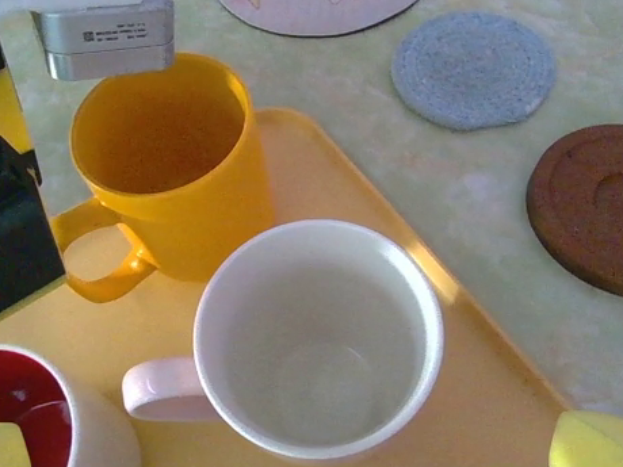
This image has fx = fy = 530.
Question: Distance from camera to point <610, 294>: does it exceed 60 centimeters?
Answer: No

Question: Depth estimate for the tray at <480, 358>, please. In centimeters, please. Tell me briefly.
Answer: It's 26.6 centimeters away.

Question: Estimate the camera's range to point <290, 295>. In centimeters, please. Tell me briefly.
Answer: It's 22.0 centimeters away.

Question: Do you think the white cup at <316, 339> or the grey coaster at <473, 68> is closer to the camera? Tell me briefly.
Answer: the white cup

